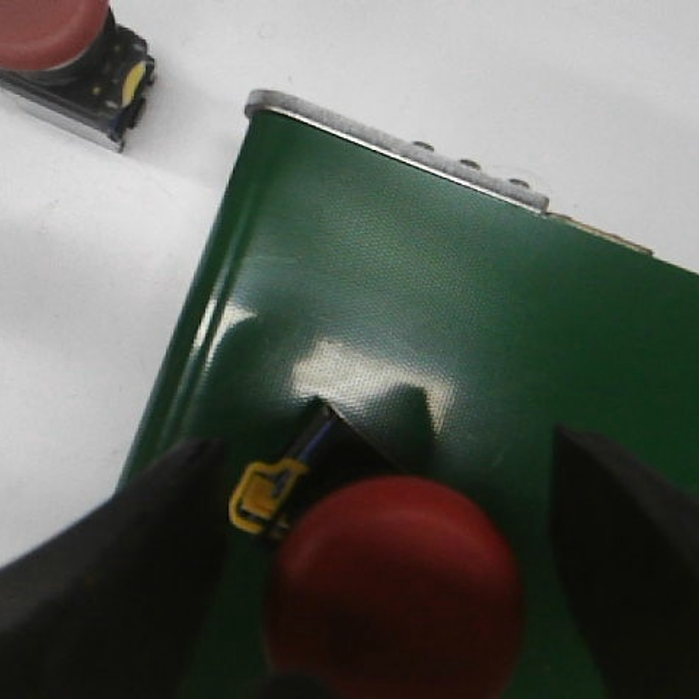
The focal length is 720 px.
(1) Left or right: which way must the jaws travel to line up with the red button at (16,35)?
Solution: left
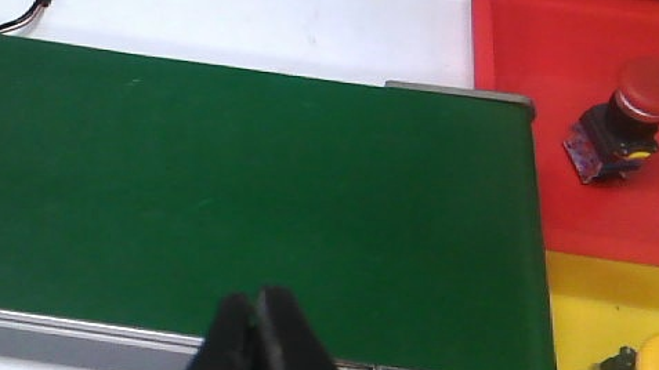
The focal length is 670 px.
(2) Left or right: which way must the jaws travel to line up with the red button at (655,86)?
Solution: right
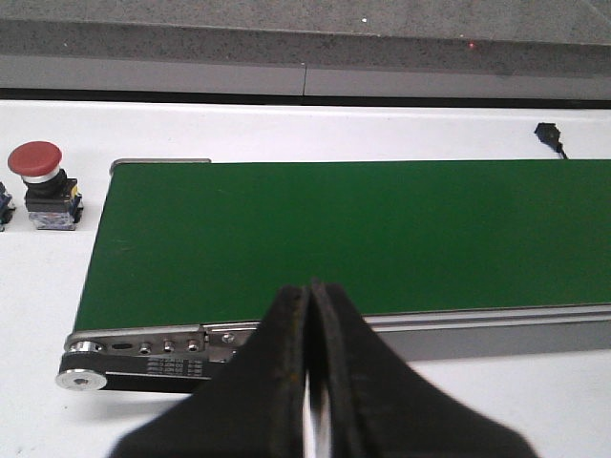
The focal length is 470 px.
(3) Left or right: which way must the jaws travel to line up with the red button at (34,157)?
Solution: left
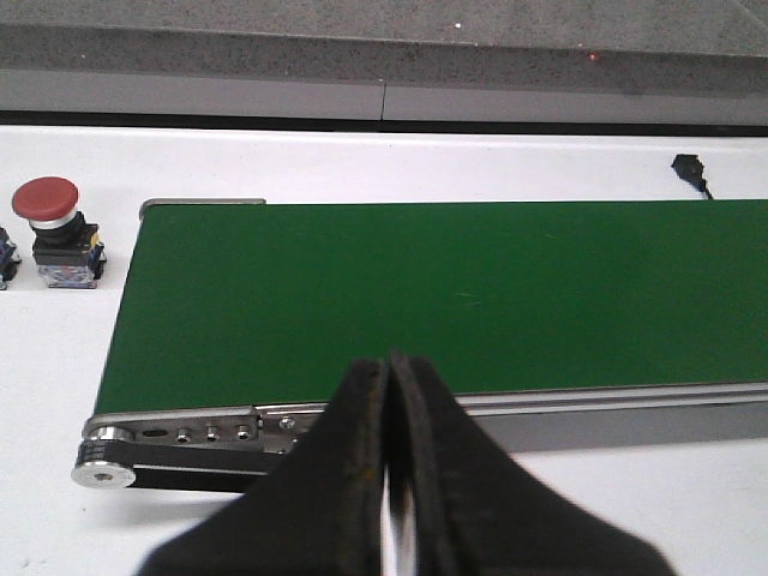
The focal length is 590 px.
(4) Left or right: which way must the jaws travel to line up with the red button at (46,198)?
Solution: left
